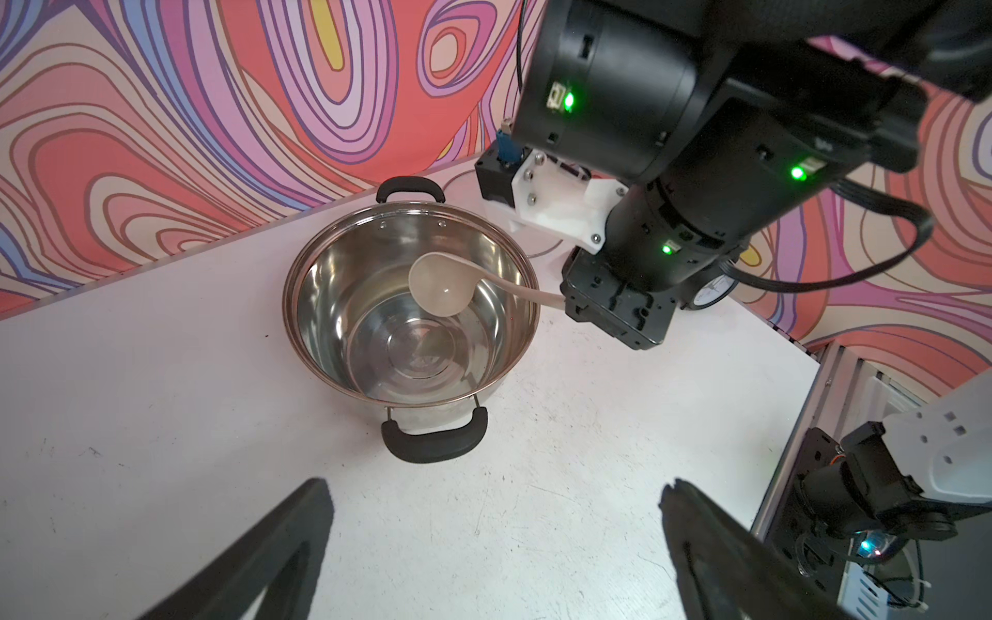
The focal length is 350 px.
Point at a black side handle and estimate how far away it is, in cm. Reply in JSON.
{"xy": [439, 446], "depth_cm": 26.7}
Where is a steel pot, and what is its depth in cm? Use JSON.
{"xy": [418, 365], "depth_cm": 43.9}
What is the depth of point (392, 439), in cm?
27.0
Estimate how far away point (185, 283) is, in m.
0.456
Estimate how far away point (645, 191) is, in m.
0.172
